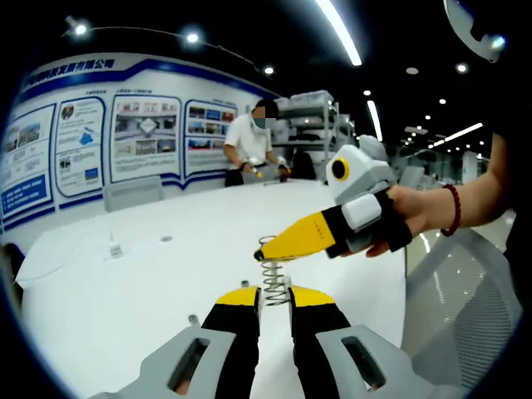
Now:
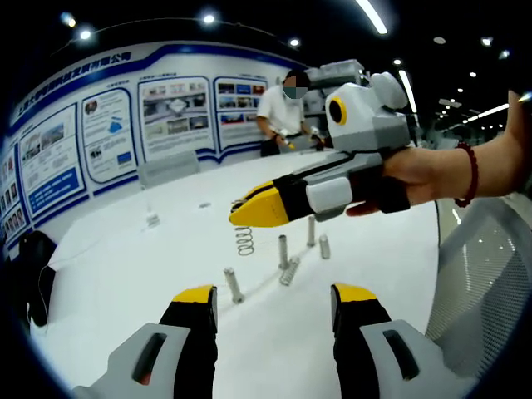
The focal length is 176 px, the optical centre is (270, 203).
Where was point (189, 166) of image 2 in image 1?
[154, 191]
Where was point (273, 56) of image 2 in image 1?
[246, 83]
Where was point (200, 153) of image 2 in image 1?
[165, 177]
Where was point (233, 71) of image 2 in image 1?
[205, 95]
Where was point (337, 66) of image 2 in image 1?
[308, 97]
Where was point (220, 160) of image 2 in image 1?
[184, 187]
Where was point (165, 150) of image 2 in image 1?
[131, 171]
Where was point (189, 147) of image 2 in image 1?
[154, 170]
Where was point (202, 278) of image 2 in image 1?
[170, 318]
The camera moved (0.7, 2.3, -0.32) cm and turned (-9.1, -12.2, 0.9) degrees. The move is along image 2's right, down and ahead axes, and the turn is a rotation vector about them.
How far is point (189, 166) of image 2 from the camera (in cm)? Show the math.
In image 1: (154, 191)
Lens distortion: too large to triangulate
Estimated depth ≈ 108.4 cm
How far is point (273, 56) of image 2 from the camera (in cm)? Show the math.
In image 1: (246, 83)
Lens distortion: too large to triangulate
Estimated depth ≈ 234.2 cm
